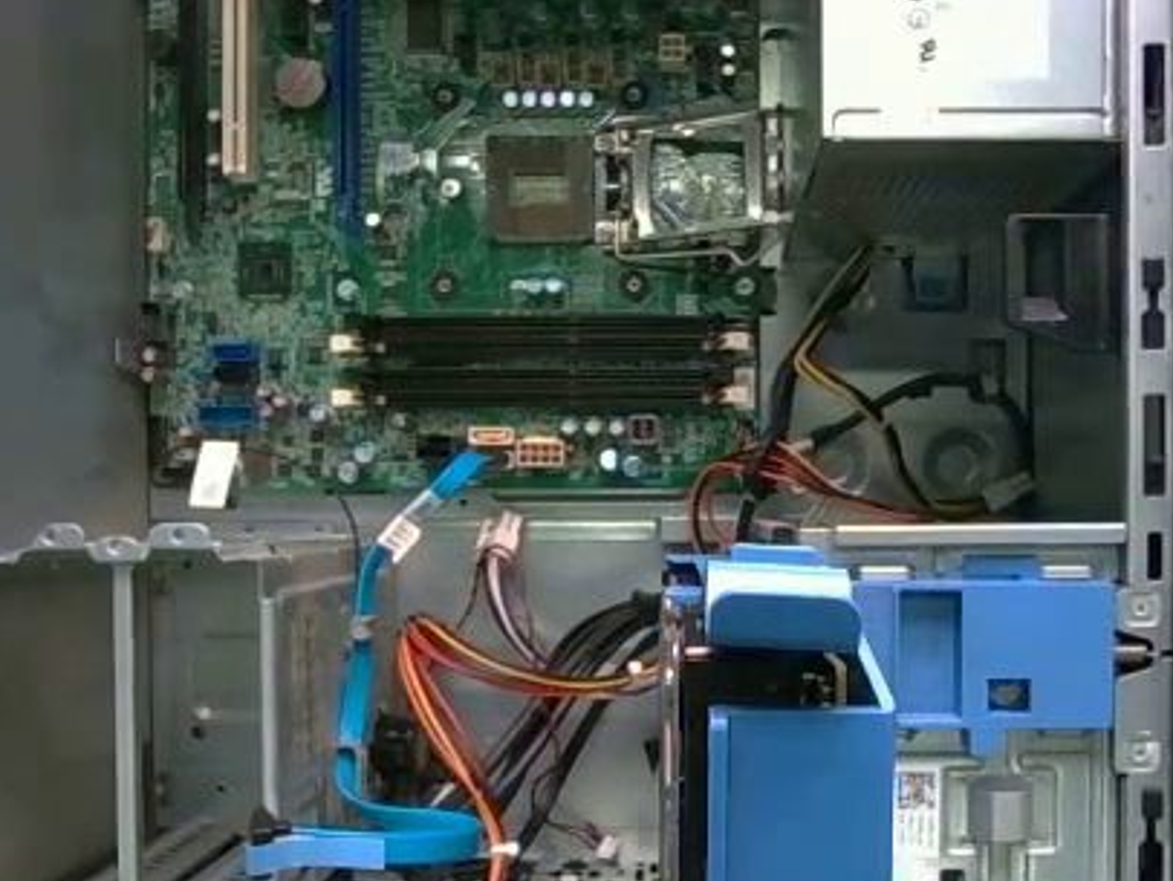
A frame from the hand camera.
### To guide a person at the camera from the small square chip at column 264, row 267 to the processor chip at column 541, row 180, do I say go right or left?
Right

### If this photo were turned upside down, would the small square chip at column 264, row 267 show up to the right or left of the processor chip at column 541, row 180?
Right

